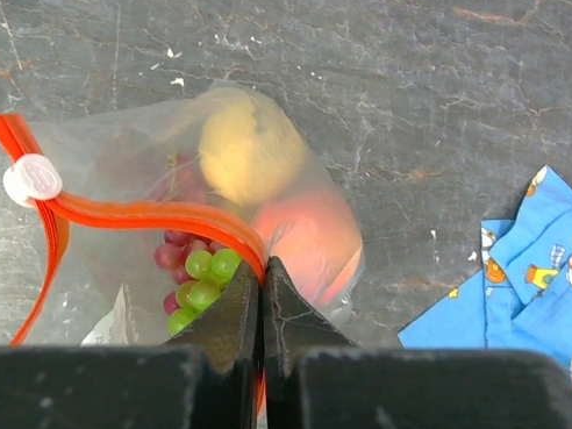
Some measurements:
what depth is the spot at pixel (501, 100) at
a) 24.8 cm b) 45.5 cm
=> b
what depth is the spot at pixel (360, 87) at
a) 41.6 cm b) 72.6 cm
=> a
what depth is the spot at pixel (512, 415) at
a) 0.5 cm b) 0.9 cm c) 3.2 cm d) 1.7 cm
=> c
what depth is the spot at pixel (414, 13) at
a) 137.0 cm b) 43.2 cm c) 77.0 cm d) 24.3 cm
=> b
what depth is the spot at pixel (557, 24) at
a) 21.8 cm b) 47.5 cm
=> b
